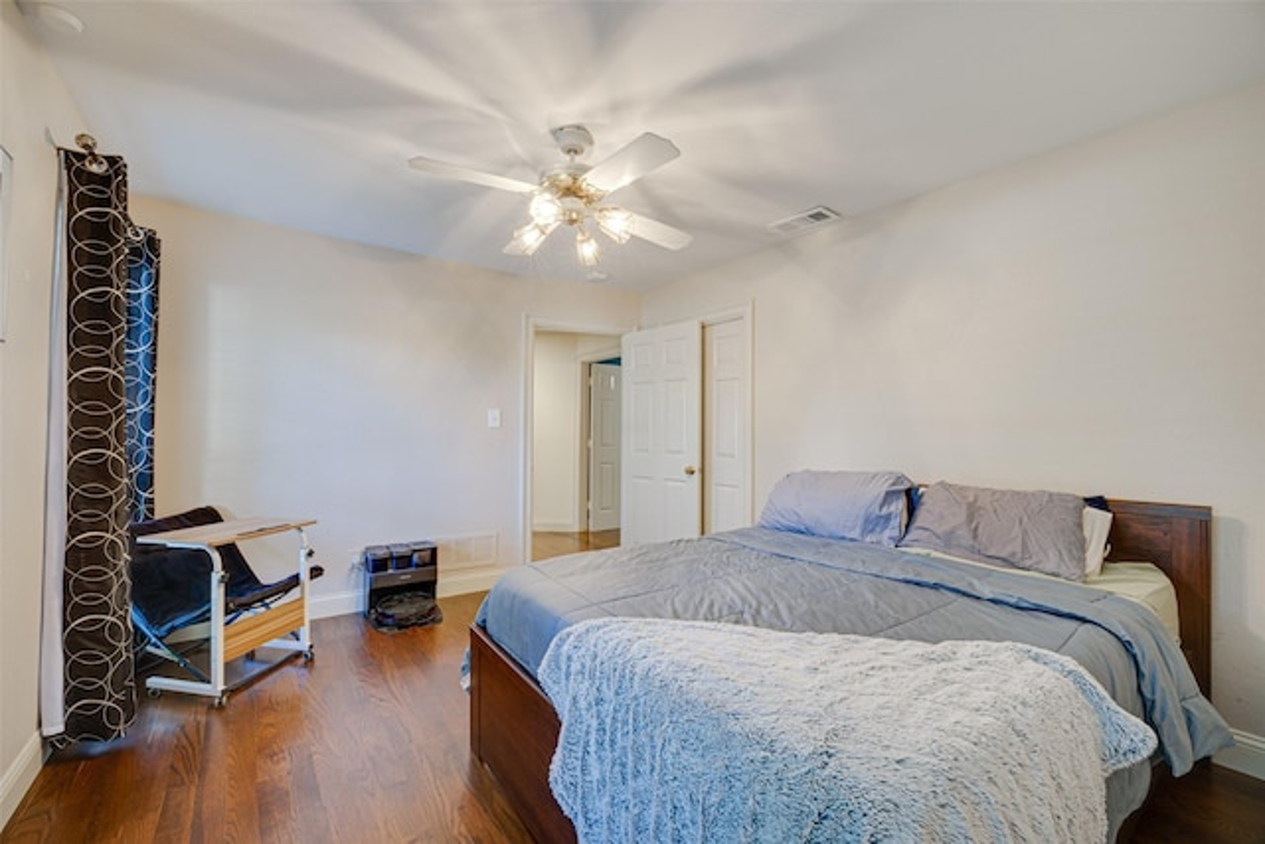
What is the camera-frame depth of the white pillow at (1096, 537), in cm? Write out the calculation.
Opposite edges: (1089, 505), (1089, 579)
True size across the line of sight ≈ 28.1 cm
Size in the image = 579 − 505 = 74 px
Focal length ≈ 540 px
Distance from the camera = focal length × true size / size in the image = 540 × 28.1 / 74 = 205.1 cm
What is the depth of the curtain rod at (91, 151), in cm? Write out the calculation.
Opposite edges: (83, 132), (99, 173)
True size across the line of sight ≈ 15.5 cm
Size in the image = √((99 − 83)² + (173 − 132)²) = 44 px
Distance from the camera = focal length × true size / size in the image = 540 × 15.5 / 44 = 190.2 cm
